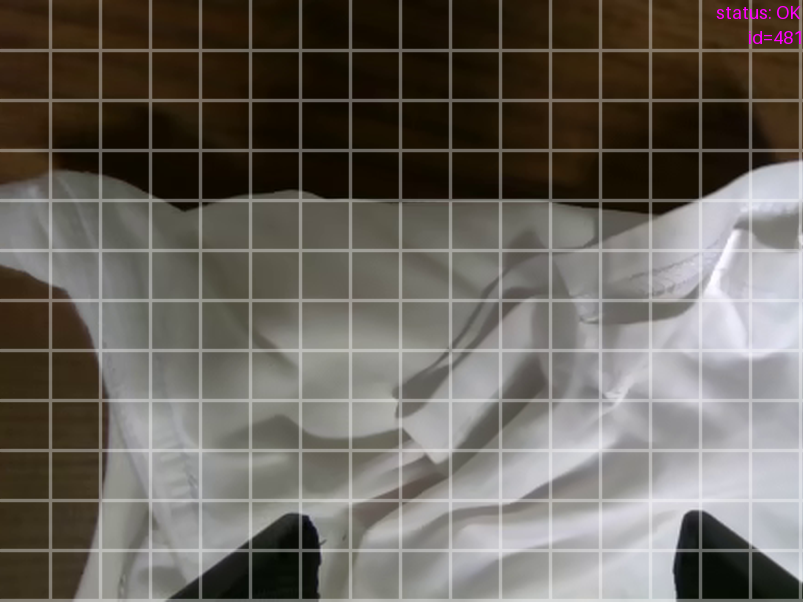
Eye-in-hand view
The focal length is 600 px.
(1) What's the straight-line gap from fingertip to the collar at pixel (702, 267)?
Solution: approximately 0.12 m
